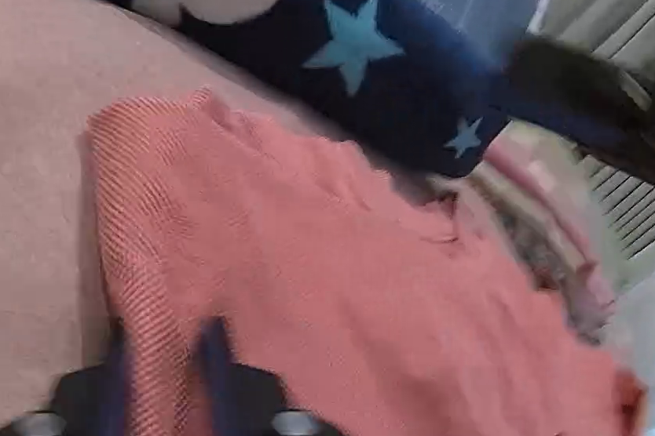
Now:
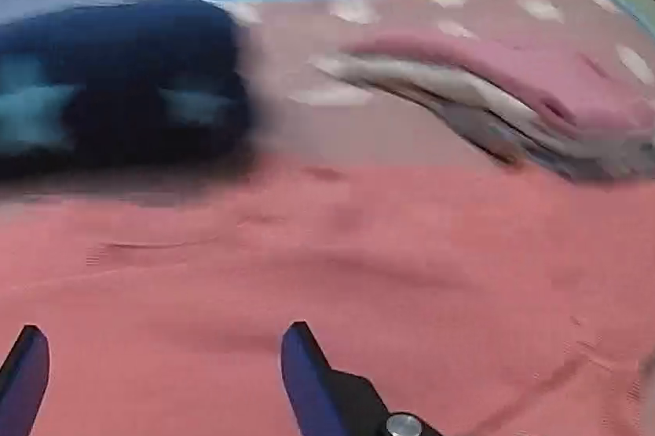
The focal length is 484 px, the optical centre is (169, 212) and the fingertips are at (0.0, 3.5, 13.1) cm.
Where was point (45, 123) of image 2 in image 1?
[357, 60]
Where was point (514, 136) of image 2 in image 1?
[561, 274]
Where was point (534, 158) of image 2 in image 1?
[560, 295]
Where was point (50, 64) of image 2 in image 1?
[384, 14]
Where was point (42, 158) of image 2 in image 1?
[317, 82]
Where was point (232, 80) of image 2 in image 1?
[488, 134]
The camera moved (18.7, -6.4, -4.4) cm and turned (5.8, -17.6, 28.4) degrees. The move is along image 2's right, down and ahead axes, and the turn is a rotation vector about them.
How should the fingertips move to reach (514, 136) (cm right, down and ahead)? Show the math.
In image 1: (561, 274)
Lens distortion: too large to triangulate
Estimated depth ≈ 25.2 cm
Right of the camera ≈ 22.3 cm
Down from the camera ≈ -4.9 cm
Offset = (right, down, depth) − fingertips = (22.3, -4.9, 25.2) − (0.0, 3.5, 13.1) = (22.3, -8.4, 12.1) cm
Is that point where the fingertips would close? no
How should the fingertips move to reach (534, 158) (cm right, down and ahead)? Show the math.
In image 1: (560, 295)
Lens distortion: too large to triangulate
Estimated depth ≈ 24.3 cm
Right of the camera ≈ 23.3 cm
Down from the camera ≈ -3.4 cm
Offset = (right, down, depth) − fingertips = (23.3, -3.4, 24.3) − (0.0, 3.5, 13.1) = (23.3, -6.9, 11.2) cm
Is that point where the fingertips would close? no
